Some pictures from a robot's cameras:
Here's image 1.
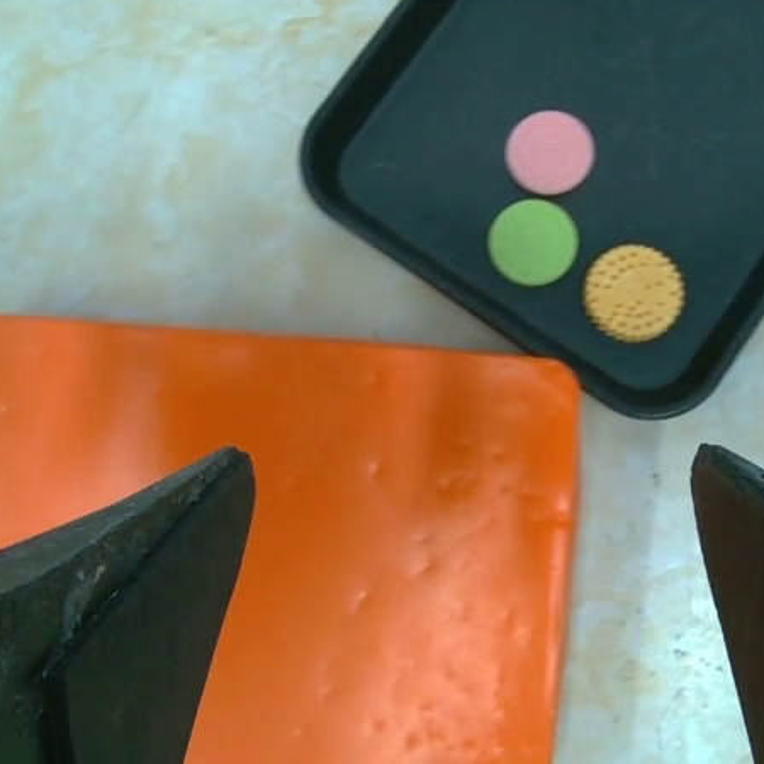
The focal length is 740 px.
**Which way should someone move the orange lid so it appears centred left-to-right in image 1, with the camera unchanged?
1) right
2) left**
1

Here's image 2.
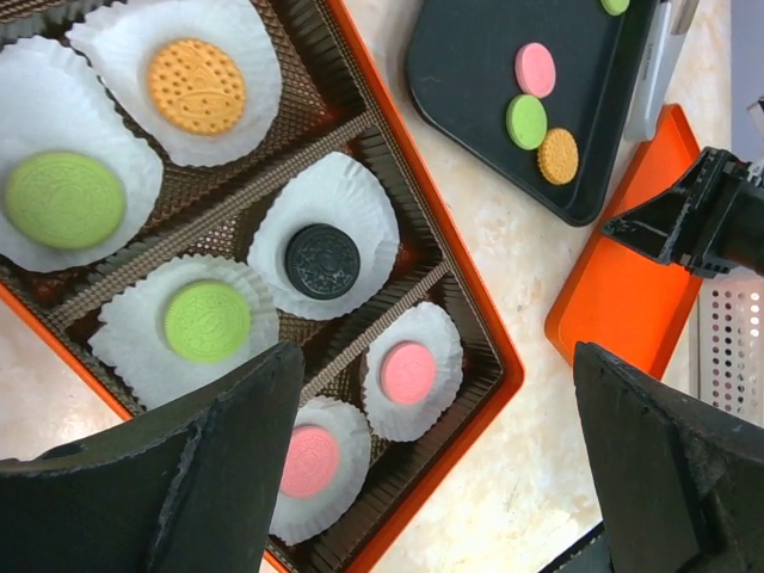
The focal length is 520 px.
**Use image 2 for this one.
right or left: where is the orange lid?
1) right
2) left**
1

